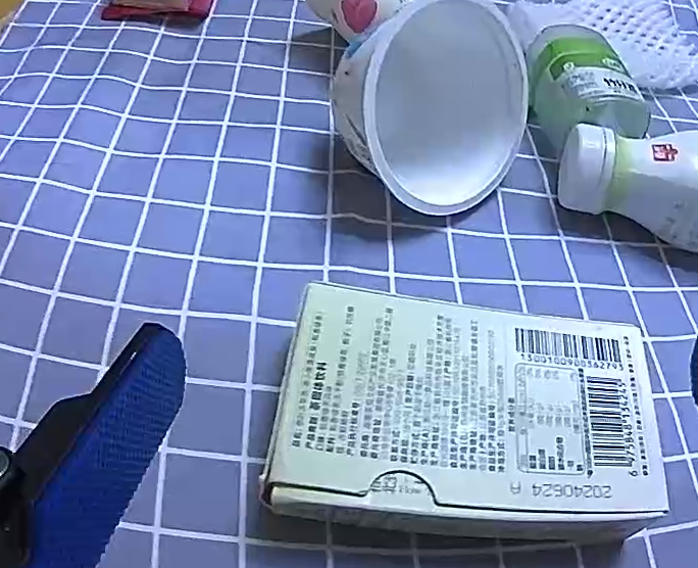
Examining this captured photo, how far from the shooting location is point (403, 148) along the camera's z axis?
10.05 inches

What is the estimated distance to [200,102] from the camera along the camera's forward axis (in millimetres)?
306

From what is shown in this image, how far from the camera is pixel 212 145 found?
28.6 centimetres

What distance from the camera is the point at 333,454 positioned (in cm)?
17.2

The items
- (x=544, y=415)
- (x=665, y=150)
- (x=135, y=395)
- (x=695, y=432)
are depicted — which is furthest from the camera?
(x=665, y=150)

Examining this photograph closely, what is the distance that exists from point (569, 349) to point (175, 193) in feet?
0.571

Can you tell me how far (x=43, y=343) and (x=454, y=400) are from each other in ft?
0.479

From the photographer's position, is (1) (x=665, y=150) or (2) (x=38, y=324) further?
(1) (x=665, y=150)

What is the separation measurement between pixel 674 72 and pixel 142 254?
341 mm

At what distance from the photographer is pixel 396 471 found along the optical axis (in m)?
0.170

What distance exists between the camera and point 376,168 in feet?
0.780

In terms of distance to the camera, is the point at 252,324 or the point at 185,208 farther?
the point at 185,208

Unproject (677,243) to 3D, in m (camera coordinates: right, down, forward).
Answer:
(0.152, -0.014, 0.266)

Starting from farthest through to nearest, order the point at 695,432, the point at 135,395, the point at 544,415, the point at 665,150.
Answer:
the point at 665,150, the point at 695,432, the point at 544,415, the point at 135,395

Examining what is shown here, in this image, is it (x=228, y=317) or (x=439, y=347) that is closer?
(x=439, y=347)

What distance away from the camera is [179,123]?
29.4cm

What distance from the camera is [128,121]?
29.2cm

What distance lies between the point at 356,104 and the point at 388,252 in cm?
6.2

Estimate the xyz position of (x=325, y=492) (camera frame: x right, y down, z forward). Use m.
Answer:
(-0.008, 0.057, 0.164)

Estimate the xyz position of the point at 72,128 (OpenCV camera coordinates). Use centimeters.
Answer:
(-13.8, -7.0, 28.2)

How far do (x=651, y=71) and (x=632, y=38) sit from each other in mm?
35

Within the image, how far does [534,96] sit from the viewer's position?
313 mm

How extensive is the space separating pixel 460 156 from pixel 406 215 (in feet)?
0.121
